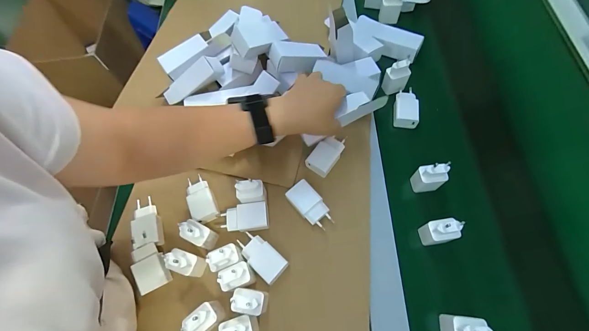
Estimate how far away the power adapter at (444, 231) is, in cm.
39.1
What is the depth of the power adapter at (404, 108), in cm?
50.7
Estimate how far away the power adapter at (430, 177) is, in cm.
42.9
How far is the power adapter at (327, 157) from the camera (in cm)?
46.0
